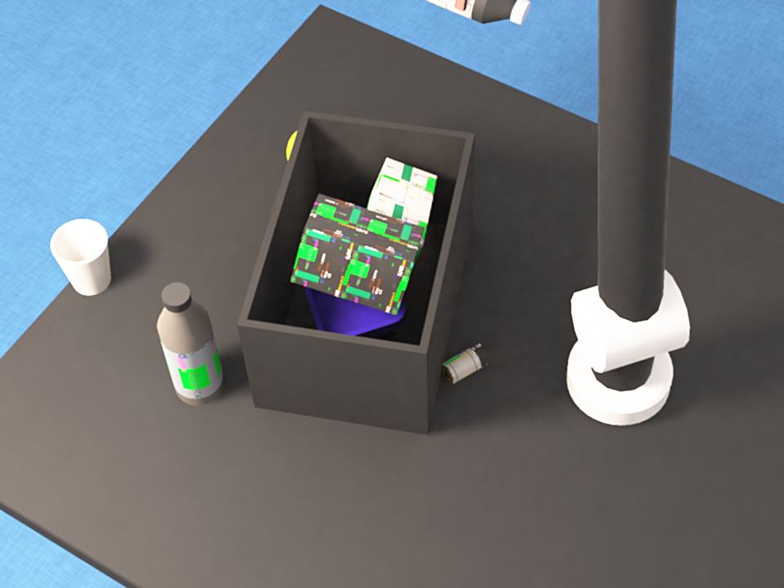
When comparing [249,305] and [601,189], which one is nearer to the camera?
[601,189]

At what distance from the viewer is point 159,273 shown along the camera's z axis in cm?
176.4

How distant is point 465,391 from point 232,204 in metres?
0.396

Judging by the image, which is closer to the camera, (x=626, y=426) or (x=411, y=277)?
(x=626, y=426)

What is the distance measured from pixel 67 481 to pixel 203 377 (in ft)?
0.617

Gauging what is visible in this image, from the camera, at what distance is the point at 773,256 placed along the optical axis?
1.752 meters

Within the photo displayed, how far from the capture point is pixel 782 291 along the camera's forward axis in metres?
1.722

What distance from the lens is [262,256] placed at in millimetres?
1564

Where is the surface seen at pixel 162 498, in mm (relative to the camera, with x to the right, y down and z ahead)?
(-251, 223, 1592)

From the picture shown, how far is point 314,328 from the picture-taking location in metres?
1.709

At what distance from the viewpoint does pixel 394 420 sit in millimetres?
1615

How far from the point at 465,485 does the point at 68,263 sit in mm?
523

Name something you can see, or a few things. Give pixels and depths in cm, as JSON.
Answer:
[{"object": "cup", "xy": [83, 255], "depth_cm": 175.6}, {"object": "battery", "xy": [465, 363], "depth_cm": 165.0}]

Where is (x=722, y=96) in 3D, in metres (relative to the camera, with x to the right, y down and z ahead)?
(0.643, -0.384, 2.840)

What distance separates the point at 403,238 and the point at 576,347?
24.6 cm

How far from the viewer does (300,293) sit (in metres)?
1.738

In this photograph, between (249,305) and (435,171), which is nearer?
(249,305)

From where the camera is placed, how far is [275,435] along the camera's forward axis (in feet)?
5.357
